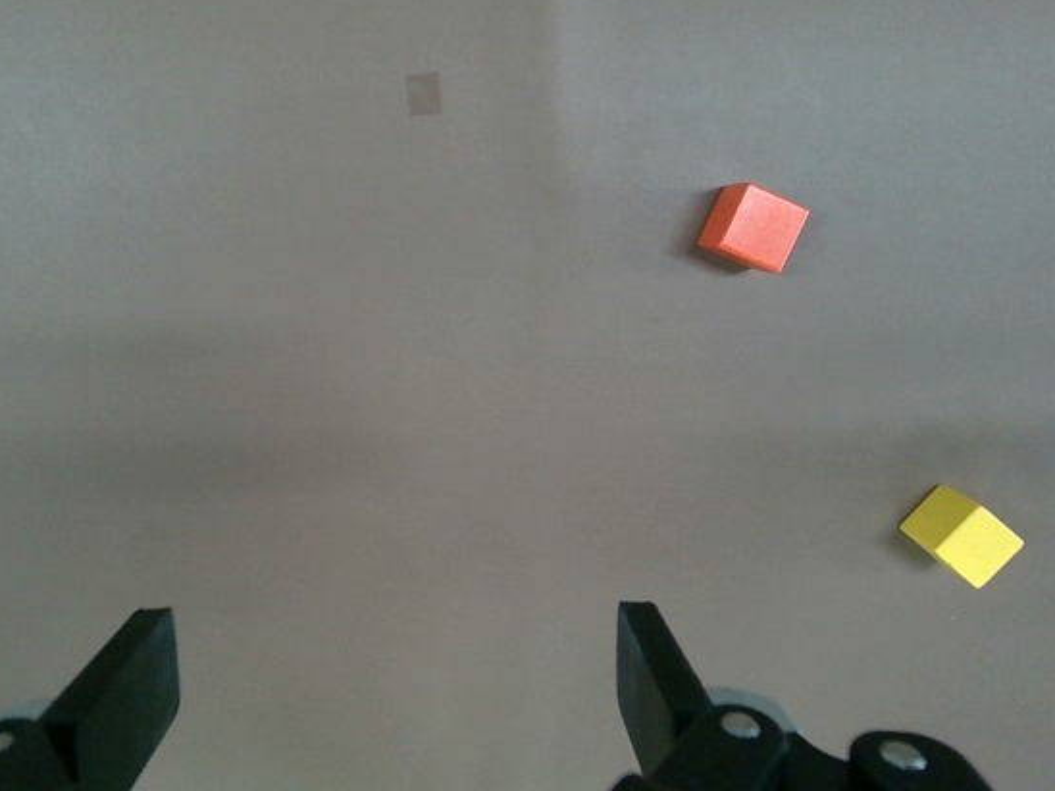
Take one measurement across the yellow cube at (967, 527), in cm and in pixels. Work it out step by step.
True size: about 4.8 cm
Edge pixels: (942, 560), (982, 509)
Size in pixels = sqrt((982 - 942)^2 + (560 - 509)^2) = 65 px
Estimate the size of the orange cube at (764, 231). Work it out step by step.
True size: about 6.0 cm
Edge pixels: (714, 209), (793, 244)
Size in pixels = sqrt((793 - 714)^2 + (244 - 209)^2) = 86 px
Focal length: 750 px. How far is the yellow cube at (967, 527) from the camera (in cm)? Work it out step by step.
Distance = focal length * true size / size in pixels = 750 * 4.8 / 65 = 55.4 cm
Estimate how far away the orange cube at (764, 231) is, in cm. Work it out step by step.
Distance = focal length * true size / size in pixels = 750 * 6.0 / 86 = 52.3 cm
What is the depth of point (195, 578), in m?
0.607
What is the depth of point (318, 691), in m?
0.624
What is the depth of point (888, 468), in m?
0.594
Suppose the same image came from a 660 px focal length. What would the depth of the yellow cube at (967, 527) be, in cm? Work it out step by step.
Distance = focal length * true size / size in pixels = 660 * 4.8 / 65 = 48.7 cm
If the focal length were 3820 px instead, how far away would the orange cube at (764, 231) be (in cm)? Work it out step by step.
Distance = focal length * true size / size in pixels = 3820 * 6.0 / 86 = 266.5 cm
